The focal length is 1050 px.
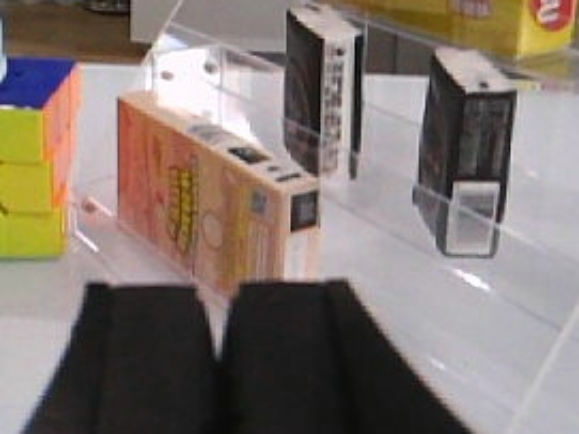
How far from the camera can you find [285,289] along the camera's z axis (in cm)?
11.3

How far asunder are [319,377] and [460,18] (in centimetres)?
41.2

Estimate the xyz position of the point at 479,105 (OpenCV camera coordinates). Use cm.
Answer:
(7.5, -4.4, 42.2)

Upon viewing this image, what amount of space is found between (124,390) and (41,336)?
1.454 feet

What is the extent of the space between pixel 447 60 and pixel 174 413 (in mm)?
378

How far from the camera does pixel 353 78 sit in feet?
1.64

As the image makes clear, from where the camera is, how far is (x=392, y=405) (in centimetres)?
9.2

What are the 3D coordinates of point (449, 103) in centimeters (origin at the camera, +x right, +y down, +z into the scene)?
(6.6, -4.7, 43.8)

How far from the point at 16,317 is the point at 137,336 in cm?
45.2

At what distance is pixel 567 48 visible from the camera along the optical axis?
0.49 m

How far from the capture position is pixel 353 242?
22.36 inches

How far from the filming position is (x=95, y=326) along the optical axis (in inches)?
4.08

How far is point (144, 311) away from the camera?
0.11 metres

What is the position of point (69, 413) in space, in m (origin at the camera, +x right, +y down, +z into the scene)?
(-0.019, 0.016, 0.090)

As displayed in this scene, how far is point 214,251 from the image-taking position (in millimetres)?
535

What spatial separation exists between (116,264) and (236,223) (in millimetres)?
105

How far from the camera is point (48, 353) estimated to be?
50.9 centimetres
